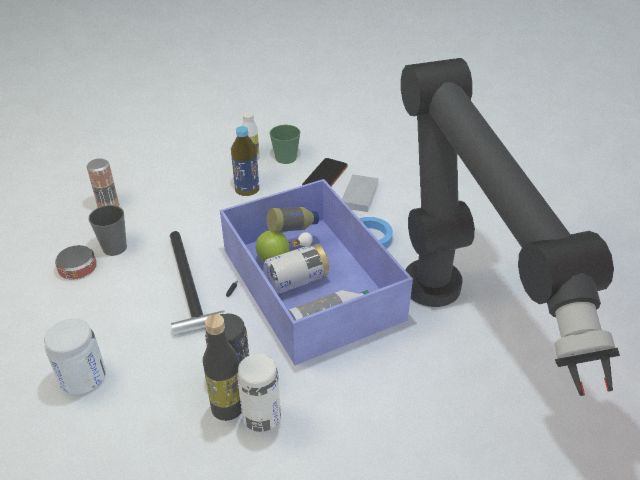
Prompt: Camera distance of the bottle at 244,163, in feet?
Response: Approximately 5.4ft.

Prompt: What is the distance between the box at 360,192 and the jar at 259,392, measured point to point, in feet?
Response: 2.4ft

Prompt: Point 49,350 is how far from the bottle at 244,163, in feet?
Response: Just about 2.2ft.

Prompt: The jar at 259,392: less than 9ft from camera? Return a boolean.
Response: true

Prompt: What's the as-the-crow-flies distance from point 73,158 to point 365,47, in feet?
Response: It's about 3.6ft.

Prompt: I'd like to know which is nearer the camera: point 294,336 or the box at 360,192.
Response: It's point 294,336.

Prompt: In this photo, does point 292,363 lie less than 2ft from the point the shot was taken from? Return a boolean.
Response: false

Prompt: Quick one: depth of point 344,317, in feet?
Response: It's 4.2ft away.

